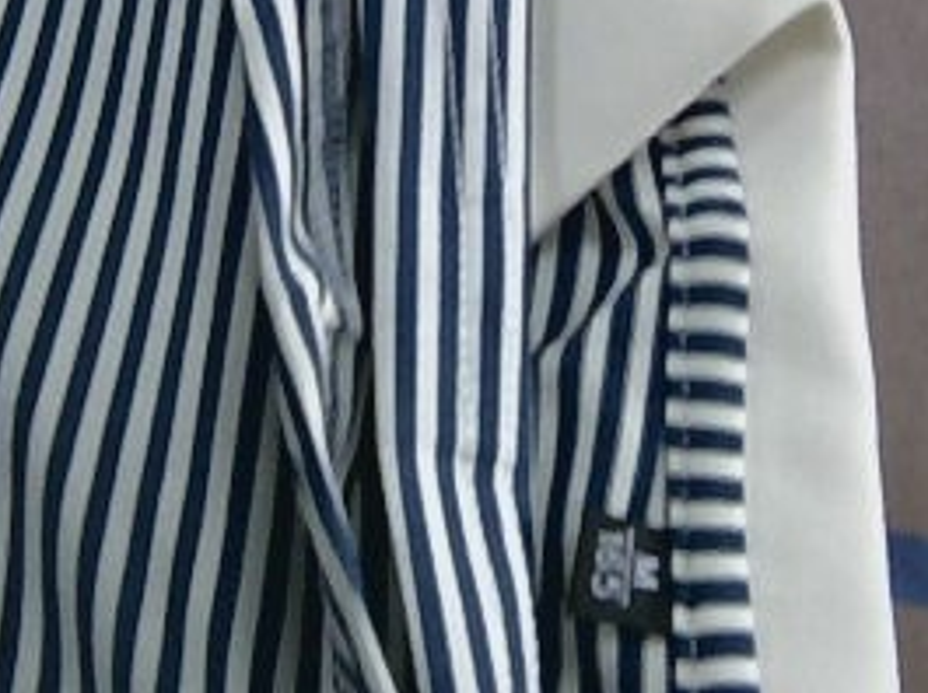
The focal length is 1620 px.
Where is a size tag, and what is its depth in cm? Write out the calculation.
Pixel: (625, 558)
Edge pixels: (614, 621), (638, 526)
Size in pixels = sqrt((638 - 614)^2 + (621 - 526)^2) = 98 px
Real size: about 1.3 cm
Depth = focal length * real size / size in pixels = 1620 * 1.3 / 98 = 21.5 cm
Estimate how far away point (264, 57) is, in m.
0.23
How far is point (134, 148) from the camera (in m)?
0.23
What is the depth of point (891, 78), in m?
0.26
